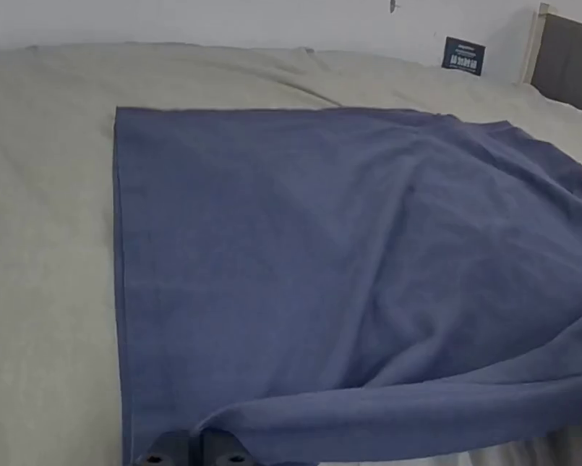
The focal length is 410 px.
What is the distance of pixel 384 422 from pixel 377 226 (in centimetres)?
22.2

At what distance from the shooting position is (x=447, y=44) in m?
1.266

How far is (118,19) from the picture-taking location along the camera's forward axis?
97.3cm

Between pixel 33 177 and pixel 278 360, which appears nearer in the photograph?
pixel 278 360

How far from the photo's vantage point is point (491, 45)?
4.268ft

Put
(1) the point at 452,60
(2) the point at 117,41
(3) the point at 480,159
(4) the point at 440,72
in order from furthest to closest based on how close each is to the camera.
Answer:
(1) the point at 452,60
(4) the point at 440,72
(2) the point at 117,41
(3) the point at 480,159

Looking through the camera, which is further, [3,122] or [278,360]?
[3,122]

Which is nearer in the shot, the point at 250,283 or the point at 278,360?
the point at 278,360

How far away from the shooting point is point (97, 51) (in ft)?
2.645

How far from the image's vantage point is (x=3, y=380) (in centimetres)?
16.3

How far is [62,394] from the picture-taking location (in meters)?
0.168

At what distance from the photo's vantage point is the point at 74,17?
93.3cm

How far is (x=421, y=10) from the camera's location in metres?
1.184

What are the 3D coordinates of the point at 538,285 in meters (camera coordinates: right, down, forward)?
(0.209, 0.039, 0.309)

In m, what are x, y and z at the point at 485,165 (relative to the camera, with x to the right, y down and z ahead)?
(0.250, -0.085, 0.494)

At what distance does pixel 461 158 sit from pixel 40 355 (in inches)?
19.20

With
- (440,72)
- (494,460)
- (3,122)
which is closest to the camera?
(494,460)

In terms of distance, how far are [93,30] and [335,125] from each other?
2.824ft

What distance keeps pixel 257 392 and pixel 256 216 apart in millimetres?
155

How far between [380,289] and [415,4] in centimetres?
121.9

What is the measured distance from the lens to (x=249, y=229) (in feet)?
1.001

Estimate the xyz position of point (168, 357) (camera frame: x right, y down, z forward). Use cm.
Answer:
(-6.2, 6.5, 20.0)

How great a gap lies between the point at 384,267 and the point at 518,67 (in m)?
1.499
